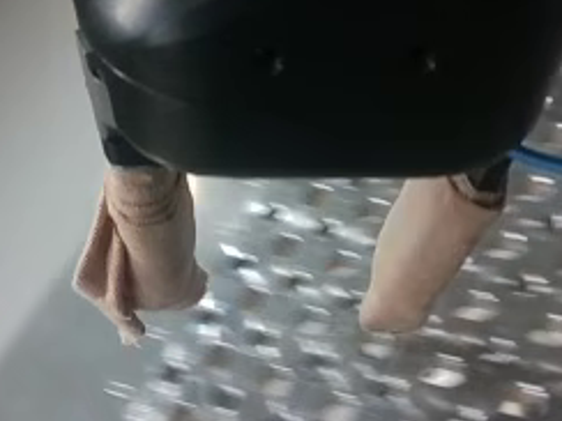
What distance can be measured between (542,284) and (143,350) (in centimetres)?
11.3

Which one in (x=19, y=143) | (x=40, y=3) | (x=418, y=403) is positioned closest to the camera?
(x=418, y=403)

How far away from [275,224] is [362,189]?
0.029 meters

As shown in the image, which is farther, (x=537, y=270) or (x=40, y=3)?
(x=40, y=3)

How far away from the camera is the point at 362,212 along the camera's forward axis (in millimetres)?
213

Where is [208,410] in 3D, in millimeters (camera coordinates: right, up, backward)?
(-20, -55, -189)

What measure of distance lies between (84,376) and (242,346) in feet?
0.165

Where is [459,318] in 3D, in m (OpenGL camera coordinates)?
(0.047, -0.029, -0.185)

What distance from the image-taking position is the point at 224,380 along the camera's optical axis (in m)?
0.193

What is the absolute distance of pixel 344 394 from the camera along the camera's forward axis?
18.1cm

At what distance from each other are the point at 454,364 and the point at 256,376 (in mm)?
53

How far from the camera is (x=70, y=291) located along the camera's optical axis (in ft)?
0.744

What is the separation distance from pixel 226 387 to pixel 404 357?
0.161 ft

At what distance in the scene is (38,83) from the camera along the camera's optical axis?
0.313 metres

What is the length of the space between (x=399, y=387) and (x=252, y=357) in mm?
42

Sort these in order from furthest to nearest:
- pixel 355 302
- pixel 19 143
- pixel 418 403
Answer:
pixel 19 143 > pixel 355 302 > pixel 418 403

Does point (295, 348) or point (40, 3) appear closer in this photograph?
point (295, 348)

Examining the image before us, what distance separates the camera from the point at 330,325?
0.637 feet

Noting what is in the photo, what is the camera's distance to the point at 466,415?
0.170 metres

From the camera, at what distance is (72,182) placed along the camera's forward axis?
10.63 inches

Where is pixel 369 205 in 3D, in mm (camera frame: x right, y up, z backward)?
(27, 1, -214)

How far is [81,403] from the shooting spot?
20.1 cm

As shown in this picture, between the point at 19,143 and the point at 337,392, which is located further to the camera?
the point at 19,143
